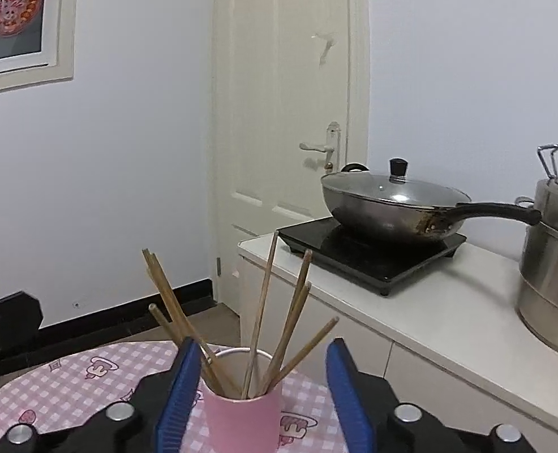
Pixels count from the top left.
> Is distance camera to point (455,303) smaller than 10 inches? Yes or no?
no
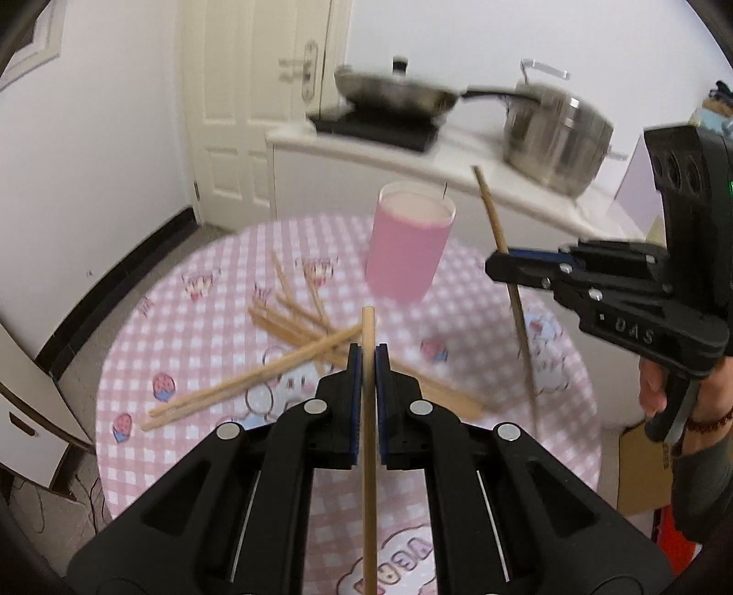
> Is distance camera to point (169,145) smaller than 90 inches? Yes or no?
yes
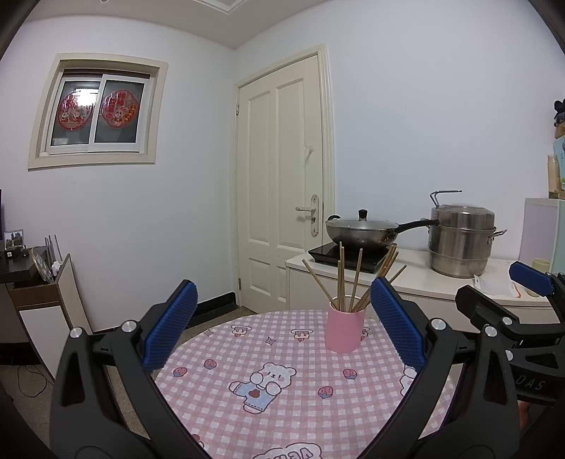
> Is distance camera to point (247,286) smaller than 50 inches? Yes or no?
no
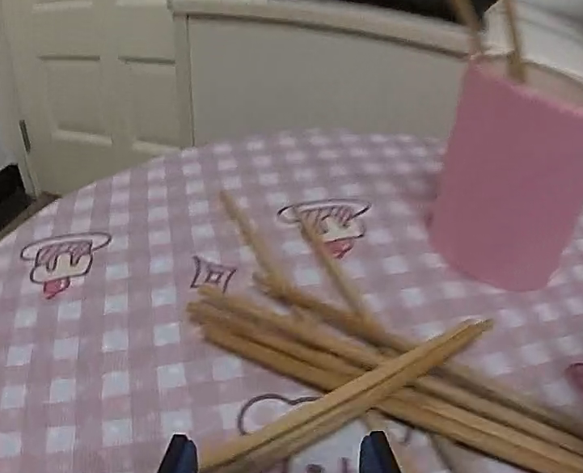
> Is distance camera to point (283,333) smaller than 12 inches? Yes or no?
yes
